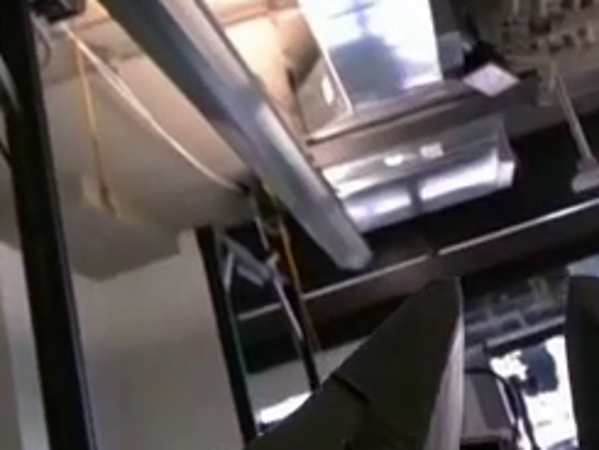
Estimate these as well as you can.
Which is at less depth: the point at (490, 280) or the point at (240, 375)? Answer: The closer one is the point at (240, 375).
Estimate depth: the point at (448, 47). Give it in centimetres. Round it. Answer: I'd estimate 341 centimetres.
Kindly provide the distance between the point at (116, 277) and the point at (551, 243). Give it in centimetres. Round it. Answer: 238 centimetres or so.
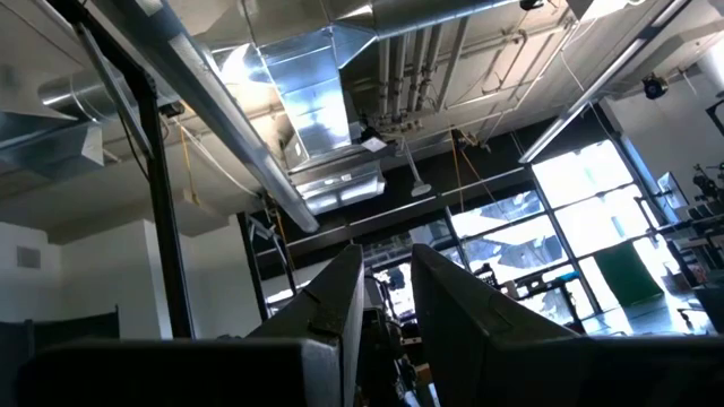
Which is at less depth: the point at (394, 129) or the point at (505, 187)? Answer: The closer one is the point at (394, 129).
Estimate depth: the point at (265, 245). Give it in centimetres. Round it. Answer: I'd estimate 284 centimetres.
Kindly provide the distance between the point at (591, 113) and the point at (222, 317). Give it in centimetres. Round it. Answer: 507 centimetres or so.
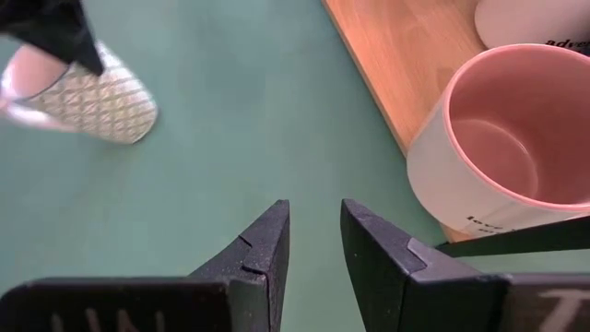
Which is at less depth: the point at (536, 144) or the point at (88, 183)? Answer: The closer one is the point at (536, 144).
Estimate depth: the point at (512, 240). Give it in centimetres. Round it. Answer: I'd estimate 15 centimetres.
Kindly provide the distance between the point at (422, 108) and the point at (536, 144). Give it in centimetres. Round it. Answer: 9 centimetres or so.
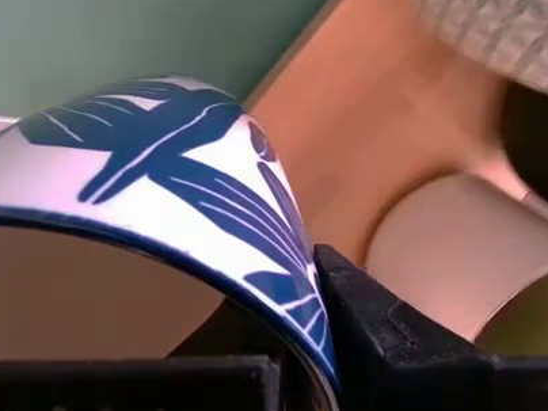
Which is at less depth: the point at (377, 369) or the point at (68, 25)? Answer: The closer one is the point at (377, 369).
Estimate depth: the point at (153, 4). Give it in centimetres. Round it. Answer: I'd estimate 22 centimetres.
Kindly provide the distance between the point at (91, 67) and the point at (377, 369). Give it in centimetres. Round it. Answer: 22 centimetres or so.
